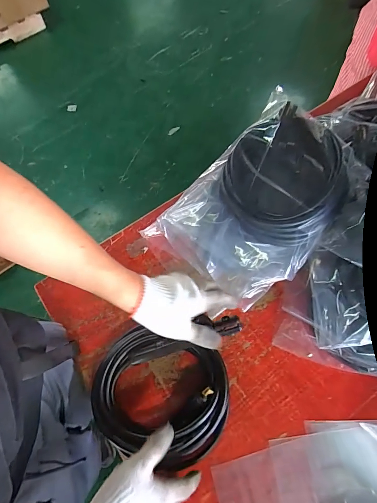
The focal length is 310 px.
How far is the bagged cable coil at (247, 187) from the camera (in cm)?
56.5
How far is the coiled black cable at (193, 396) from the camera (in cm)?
50.6
